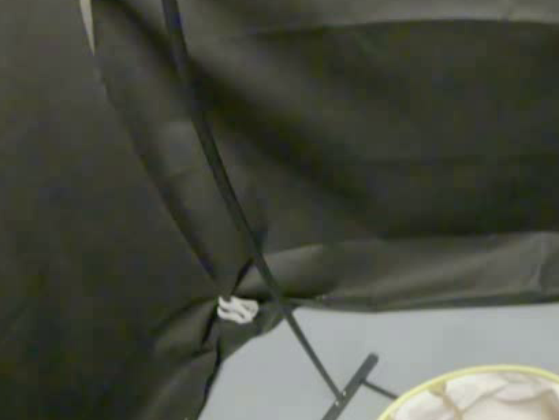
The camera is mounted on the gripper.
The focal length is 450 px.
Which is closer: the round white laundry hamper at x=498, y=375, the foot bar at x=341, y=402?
round white laundry hamper
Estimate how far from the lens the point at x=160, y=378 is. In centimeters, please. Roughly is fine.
103
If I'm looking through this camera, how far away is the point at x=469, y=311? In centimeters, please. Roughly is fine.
102
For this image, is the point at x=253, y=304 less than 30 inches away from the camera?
No.
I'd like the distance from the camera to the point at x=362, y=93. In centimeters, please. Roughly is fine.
78
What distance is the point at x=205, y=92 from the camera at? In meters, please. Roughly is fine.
0.87
